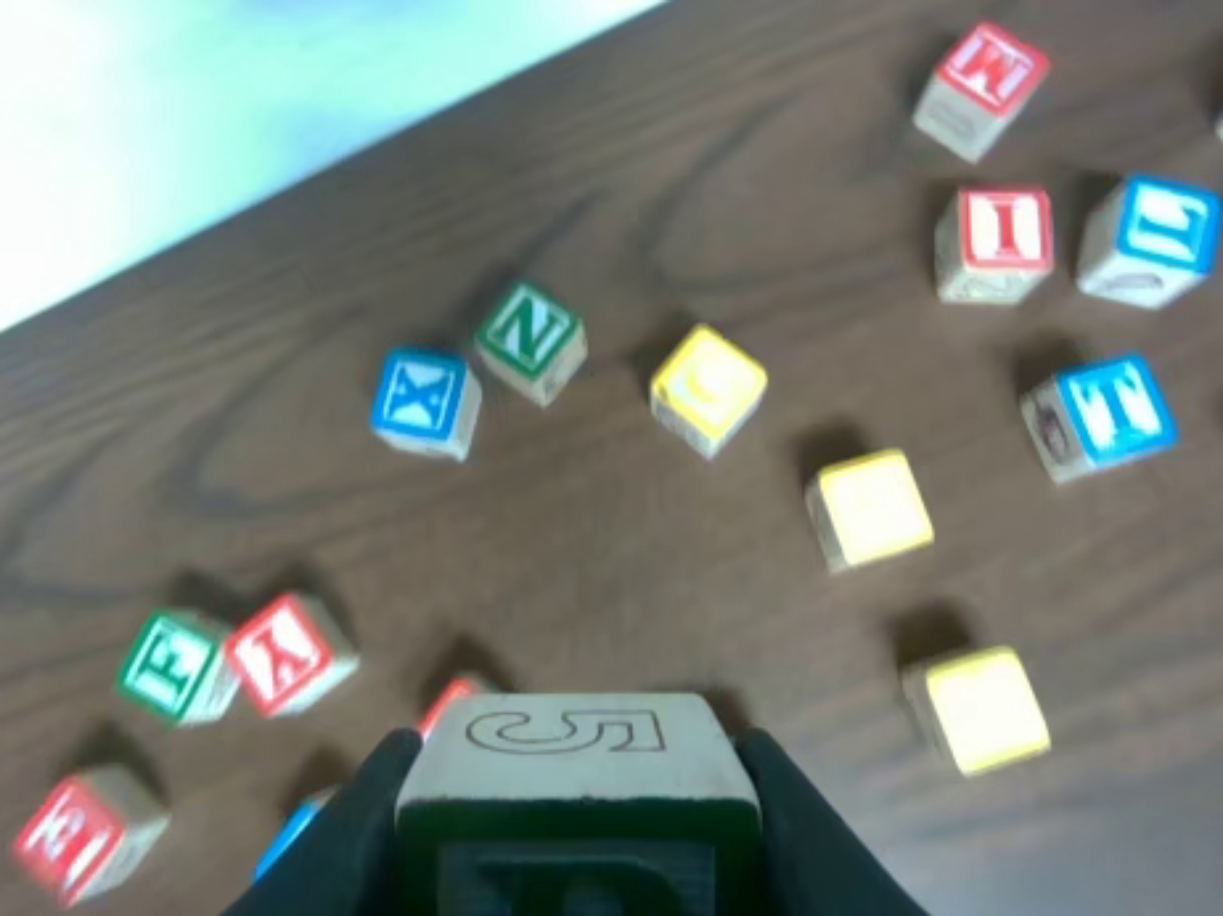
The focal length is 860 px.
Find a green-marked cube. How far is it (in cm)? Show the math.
Location: (533, 342)
Edge pixels: (505, 379), (561, 305)
Size in pixels = √((561 - 505)² + (379 - 305)²) = 93 px
Real size ≈ 3.3 cm
Depth = focal length · real size / size in pixels = 860 · 3.3 / 93 = 30.5 cm
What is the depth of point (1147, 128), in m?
0.330
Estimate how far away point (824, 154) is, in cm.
34.2
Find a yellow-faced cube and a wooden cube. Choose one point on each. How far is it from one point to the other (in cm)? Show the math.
Yellow-faced cube: pixel (708, 382), depth ≈ 29.6 cm
Wooden cube: pixel (96, 824), depth ≈ 28.8 cm
Offset across the image ≈ 25.6 cm
Depth offset = 29.6 - 28.8 = 0.8 cm
Total distance = √(offset across the image² + depth offset²) = √(25.6² + 0.8²) = 25.6 cm
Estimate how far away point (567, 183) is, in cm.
35.1
